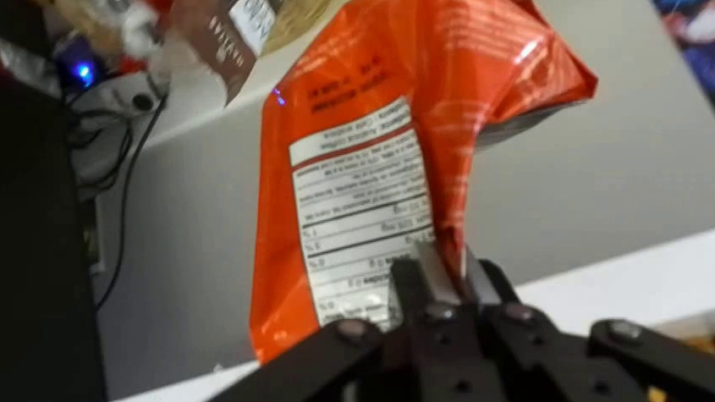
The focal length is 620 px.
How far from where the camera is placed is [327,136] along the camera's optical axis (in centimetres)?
18.4

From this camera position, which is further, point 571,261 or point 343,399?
point 571,261

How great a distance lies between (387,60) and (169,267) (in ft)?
1.942

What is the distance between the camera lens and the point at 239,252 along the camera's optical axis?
0.687m

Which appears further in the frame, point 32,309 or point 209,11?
point 209,11

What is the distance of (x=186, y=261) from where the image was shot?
707mm

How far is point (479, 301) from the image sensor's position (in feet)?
0.455

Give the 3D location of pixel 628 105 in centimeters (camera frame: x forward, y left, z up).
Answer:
(58.9, -24.9, 8.8)

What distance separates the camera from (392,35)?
17.8cm

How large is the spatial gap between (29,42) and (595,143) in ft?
1.863

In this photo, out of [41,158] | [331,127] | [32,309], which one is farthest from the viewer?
[41,158]

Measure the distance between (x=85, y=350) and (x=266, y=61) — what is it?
0.405m

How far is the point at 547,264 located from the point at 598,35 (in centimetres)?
23.4

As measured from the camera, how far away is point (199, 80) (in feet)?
2.547

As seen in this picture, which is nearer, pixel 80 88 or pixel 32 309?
pixel 32 309

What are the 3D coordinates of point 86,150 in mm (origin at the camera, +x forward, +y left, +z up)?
(796, 354, 66)

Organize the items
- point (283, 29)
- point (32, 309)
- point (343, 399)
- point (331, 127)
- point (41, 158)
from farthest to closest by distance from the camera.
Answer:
point (283, 29) → point (41, 158) → point (32, 309) → point (331, 127) → point (343, 399)

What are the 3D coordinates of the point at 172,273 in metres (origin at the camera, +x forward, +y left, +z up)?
(0.708, 0.215, -0.084)

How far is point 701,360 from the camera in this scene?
11.5cm

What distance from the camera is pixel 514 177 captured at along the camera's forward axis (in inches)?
23.80

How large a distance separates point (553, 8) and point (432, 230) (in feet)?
1.817

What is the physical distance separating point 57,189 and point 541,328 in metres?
0.523

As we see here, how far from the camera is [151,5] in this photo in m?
0.599
